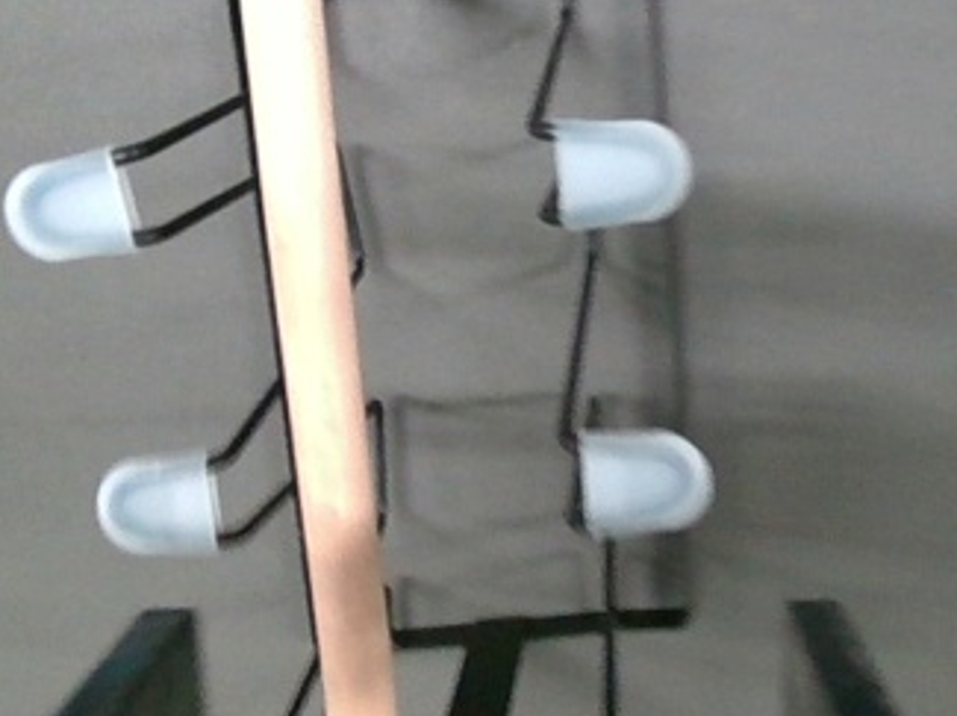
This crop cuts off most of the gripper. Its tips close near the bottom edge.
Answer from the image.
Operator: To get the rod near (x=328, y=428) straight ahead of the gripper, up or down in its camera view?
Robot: In the wrist camera frame, the gripper points at the rod near (x=328, y=428) by going up.
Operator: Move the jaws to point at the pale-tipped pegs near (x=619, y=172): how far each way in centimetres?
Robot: Centering the claw on the pale-tipped pegs near (x=619, y=172) means moving it 2.0 cm right and 7.4 cm up.
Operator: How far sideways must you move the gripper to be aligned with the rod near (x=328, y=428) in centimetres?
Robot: The lateral move that lines the hand up with the rod near (x=328, y=428) is 3.2 cm left.
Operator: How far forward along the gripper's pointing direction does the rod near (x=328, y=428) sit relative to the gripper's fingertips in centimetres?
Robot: The forward distance from the fingertips along the gripper's pointing direction to the rod near (x=328, y=428) is 4.0 cm.
